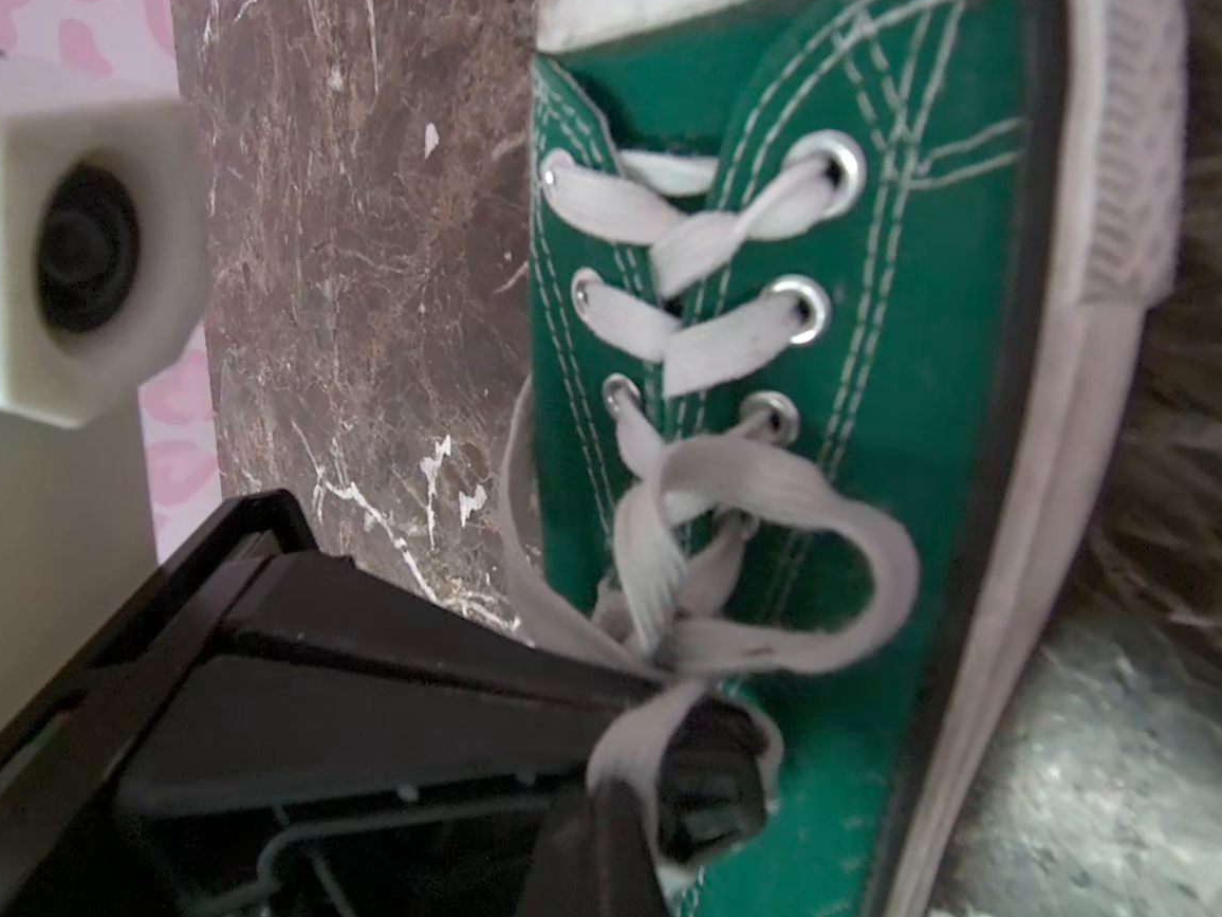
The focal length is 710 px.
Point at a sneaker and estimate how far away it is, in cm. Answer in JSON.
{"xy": [858, 70], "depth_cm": 7.9}
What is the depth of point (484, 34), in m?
0.198
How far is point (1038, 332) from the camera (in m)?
0.079
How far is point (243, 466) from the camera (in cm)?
47.9
